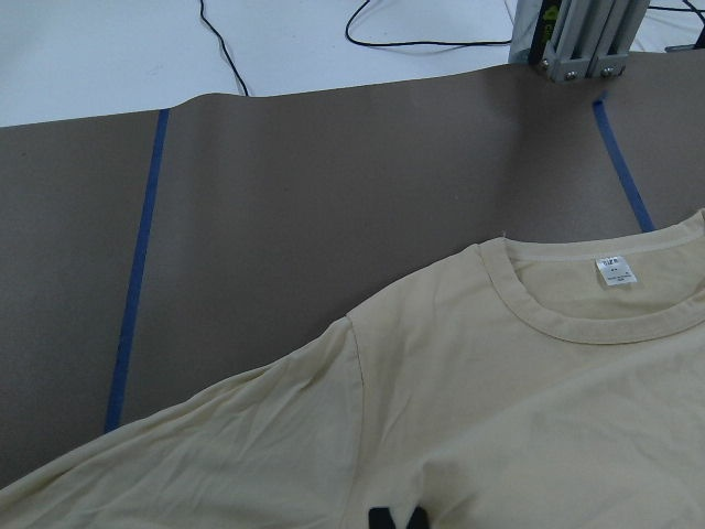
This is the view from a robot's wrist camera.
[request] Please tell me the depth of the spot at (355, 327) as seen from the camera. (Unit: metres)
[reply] 0.361 metres.
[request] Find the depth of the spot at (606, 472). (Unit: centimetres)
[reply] 30.5 centimetres.
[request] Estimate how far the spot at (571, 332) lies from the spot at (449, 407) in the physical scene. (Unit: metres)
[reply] 0.100 metres.
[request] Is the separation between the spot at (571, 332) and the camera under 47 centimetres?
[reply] Yes.
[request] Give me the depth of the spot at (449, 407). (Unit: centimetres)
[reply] 33.2 centimetres.
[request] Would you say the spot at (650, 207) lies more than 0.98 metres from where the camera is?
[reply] No.
